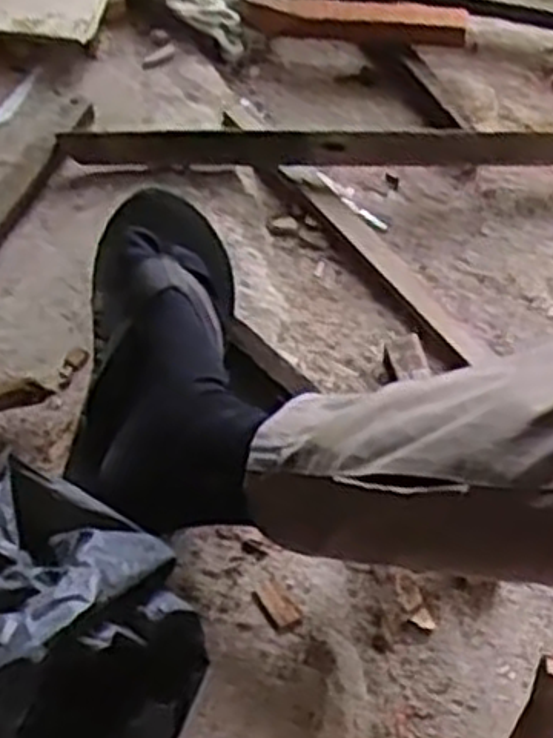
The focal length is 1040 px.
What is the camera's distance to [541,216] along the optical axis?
99.2cm

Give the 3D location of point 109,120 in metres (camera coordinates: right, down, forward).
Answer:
(-0.159, -0.238, 1.047)

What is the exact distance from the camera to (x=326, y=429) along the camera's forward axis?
2.106 feet

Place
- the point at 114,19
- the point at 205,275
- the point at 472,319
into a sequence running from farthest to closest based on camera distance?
the point at 114,19 → the point at 472,319 → the point at 205,275

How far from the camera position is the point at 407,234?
991mm

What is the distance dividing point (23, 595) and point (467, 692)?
0.32 metres

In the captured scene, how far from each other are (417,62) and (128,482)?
60.8 cm

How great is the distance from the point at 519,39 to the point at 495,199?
0.23m

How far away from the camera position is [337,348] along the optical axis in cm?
90.3

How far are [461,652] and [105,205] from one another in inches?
20.64

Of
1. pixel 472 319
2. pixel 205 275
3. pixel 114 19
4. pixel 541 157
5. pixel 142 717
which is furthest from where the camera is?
pixel 114 19

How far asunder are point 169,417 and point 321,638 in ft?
0.62

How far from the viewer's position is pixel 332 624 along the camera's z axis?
72.7 cm

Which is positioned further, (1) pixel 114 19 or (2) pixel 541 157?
(1) pixel 114 19

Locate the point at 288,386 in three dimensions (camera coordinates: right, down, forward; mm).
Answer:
(9, 14, 809)

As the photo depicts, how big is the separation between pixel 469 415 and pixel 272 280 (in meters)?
0.39

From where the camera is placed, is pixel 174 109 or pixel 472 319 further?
pixel 174 109

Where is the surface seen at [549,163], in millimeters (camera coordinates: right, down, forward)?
(268, -201, 1024)

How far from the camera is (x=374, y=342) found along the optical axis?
35.63 inches

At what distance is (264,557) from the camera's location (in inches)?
29.51

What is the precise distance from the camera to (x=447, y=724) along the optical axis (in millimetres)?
693

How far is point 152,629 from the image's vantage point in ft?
2.00

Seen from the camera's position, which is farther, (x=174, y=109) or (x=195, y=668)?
(x=174, y=109)
